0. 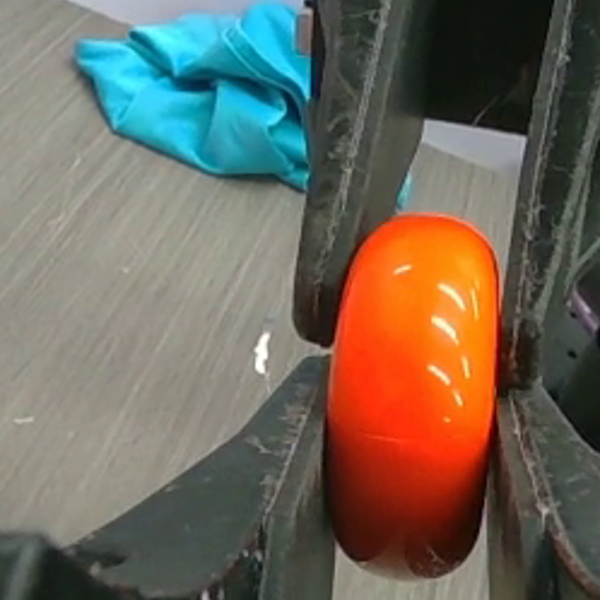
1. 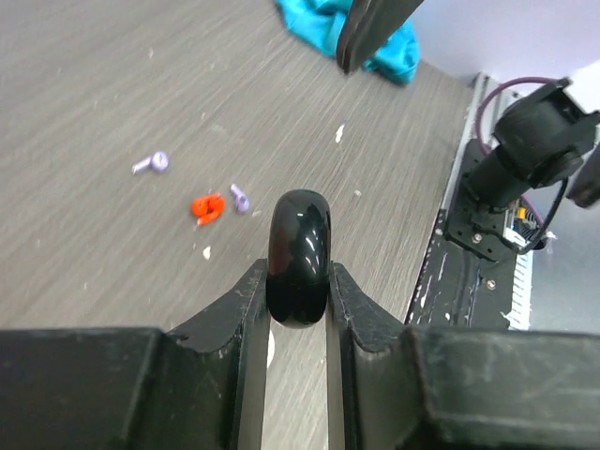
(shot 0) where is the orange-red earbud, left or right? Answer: Right
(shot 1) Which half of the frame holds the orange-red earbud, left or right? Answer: Left
